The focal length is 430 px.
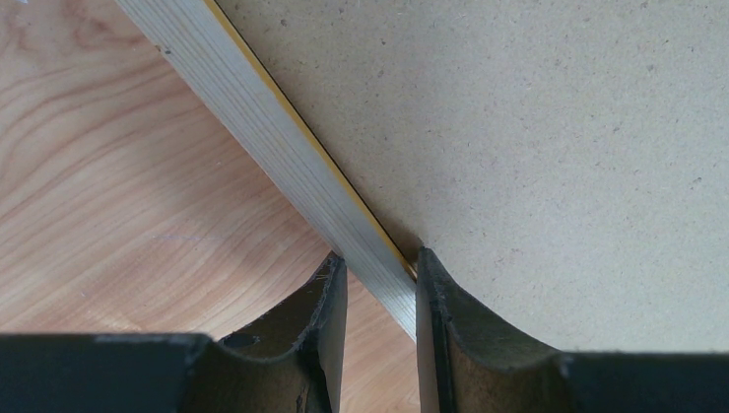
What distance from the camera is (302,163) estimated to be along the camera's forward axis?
0.12 meters

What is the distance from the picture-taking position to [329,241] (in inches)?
5.58

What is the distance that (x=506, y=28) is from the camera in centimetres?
11.6

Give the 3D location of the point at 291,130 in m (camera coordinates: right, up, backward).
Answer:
(-0.020, 0.021, -0.118)

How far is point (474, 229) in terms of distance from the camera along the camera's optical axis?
0.16 metres

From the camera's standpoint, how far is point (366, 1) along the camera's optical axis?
0.357 feet

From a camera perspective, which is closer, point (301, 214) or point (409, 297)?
point (301, 214)

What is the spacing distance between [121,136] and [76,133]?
1.1 centimetres

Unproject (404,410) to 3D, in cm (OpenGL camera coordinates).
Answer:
(2.1, -10.6, -22.1)

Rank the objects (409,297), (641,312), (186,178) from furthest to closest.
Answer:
(641,312) → (409,297) → (186,178)

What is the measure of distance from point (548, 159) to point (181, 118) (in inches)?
4.58

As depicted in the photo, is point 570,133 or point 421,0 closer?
point 421,0

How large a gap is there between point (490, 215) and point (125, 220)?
12.1 cm

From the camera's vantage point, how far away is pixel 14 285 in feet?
0.46

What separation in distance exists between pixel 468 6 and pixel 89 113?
105 millimetres

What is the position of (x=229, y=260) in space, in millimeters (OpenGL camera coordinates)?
(-47, -19, -150)

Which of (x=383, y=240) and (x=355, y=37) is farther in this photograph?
(x=383, y=240)

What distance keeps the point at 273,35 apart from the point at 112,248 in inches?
3.37

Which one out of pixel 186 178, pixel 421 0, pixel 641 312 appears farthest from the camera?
pixel 641 312

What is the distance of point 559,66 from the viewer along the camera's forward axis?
124 mm

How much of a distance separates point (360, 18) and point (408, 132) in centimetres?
3.7

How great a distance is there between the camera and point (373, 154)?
0.14 m

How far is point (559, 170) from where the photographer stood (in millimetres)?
146
